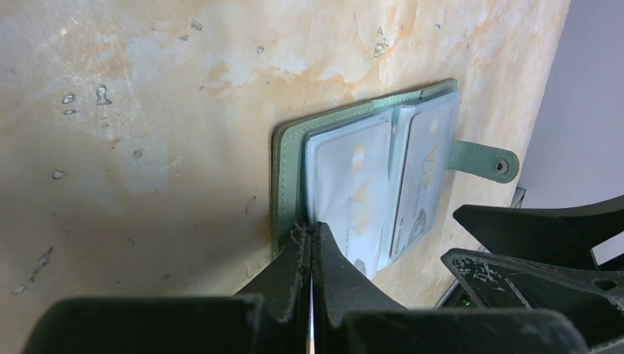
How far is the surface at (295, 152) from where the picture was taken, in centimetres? 13.3 centimetres
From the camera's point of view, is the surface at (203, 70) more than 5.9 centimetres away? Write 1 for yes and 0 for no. 1
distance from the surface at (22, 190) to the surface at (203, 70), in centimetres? 4.9 centimetres
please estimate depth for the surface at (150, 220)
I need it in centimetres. 10.0 centimetres
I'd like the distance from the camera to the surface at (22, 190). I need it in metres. 0.075 metres
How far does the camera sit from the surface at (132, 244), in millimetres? 98 millimetres
